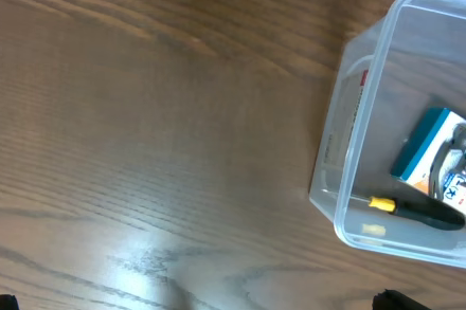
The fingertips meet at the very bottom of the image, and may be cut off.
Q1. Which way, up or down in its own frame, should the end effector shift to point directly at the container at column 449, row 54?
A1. up

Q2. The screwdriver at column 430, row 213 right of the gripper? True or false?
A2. true

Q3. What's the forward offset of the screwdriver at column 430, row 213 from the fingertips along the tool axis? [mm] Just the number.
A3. 235

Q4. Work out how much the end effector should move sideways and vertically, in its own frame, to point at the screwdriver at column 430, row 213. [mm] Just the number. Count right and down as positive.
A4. 230, 109

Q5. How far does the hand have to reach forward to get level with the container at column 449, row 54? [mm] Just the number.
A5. 280

